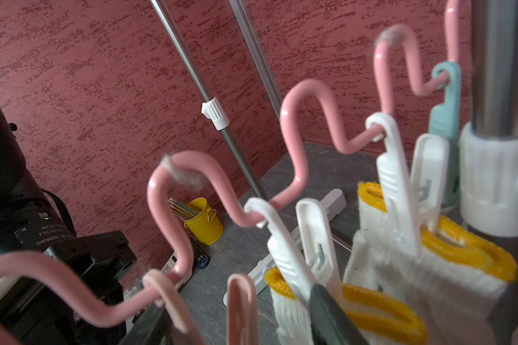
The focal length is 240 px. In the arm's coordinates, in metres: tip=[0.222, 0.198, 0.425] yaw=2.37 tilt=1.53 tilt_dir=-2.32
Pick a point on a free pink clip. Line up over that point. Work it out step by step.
Free pink clip: pixel (238, 324)
Where the gripper would land: (243, 301)
Gap right in the image ≈ -0.006 m
Gap up in the image ≈ -0.004 m
Image right, in the arm's axes = (cos(yaw), sin(yaw)) = (cos(2.37), sin(2.37)) = (-0.717, 0.697)
Image up, in the arm's axes = (-sin(yaw), cos(yaw)) = (-0.697, -0.717)
Move = gap right × image right + gap up × image up = -0.006 × (-0.717, 0.697) + (-0.004) × (-0.697, -0.717) = (0.007, -0.001) m
Goal = tip + move = (0.222, 0.198) + (0.007, -0.001) = (0.229, 0.197) m
Distance to move = √(0.007² + (-0.001)²) = 0.007 m
Lined up already (within 0.02 m)? 0.007 < 0.02, so yes
